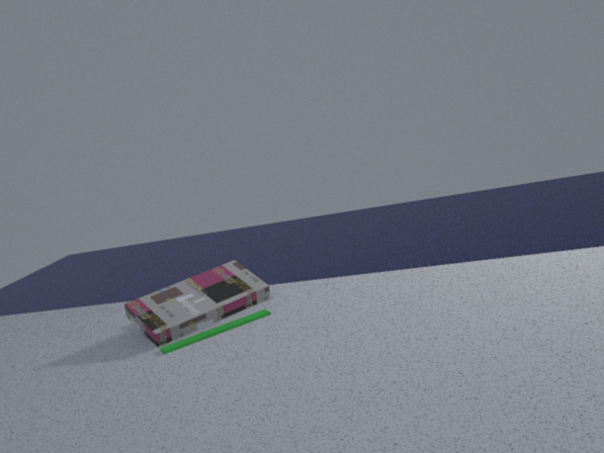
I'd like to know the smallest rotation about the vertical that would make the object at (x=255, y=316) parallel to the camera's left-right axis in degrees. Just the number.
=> 23
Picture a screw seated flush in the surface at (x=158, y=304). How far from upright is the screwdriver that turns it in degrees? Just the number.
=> 21
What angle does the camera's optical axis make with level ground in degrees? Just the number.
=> 11
